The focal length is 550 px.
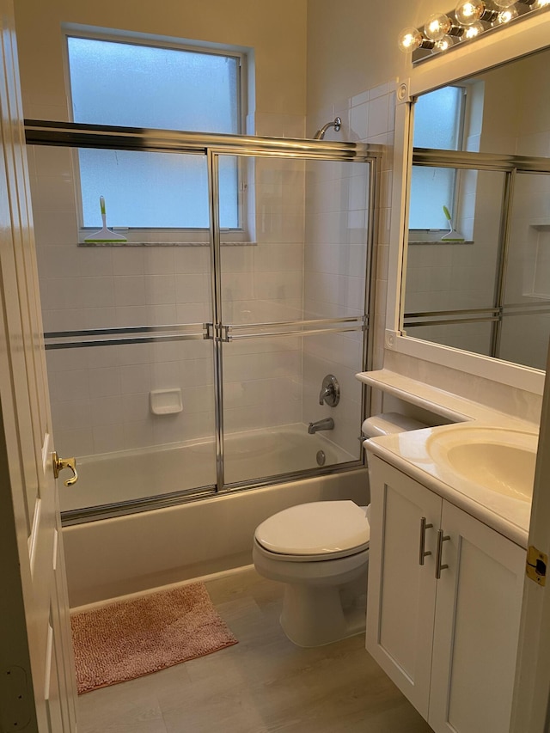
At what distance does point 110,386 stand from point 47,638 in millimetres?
1953

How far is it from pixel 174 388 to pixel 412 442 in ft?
5.04

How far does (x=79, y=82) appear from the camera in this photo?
2637 mm

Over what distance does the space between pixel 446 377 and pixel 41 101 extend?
215 centimetres

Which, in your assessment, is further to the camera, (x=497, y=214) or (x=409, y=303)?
(x=409, y=303)

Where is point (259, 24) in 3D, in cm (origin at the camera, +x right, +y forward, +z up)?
(-8, 281, 175)

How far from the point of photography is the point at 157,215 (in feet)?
8.87

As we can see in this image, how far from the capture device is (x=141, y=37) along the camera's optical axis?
8.79ft

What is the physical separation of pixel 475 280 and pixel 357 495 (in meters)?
1.27

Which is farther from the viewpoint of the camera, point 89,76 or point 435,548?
point 89,76

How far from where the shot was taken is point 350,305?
267 centimetres

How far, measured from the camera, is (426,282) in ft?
7.16

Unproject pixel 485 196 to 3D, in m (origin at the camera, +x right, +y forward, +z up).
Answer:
(0.71, 1.84, 0.57)

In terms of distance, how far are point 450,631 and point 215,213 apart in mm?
1774

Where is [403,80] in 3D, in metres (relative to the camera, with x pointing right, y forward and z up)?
(0.51, 2.16, 1.13)

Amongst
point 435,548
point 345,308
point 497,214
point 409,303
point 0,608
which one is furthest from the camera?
point 345,308

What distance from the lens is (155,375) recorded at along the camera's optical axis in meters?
2.74

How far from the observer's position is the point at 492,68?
1735 millimetres

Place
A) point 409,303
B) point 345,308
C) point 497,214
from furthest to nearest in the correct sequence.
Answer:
point 345,308, point 409,303, point 497,214

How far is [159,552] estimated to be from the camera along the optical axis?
7.61ft

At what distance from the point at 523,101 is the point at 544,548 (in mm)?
1422

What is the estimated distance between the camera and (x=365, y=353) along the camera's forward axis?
2.62 metres

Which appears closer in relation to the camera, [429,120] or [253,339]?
[429,120]
